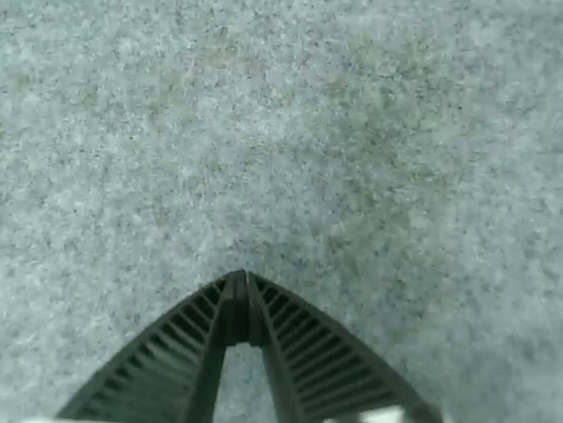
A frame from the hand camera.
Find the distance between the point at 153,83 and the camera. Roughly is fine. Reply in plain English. Its depth is about 173 millimetres.
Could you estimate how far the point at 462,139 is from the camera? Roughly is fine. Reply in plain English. Roughly 172 millimetres from the viewpoint.
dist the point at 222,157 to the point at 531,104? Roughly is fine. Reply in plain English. ~119 millimetres
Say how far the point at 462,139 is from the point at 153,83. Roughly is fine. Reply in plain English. It's about 118 millimetres.
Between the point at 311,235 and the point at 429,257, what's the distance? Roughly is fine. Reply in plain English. Best guess: 41 millimetres.
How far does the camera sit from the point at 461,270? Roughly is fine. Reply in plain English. Depth: 159 millimetres.
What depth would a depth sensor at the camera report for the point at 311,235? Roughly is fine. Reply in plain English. Maybe 160 millimetres.
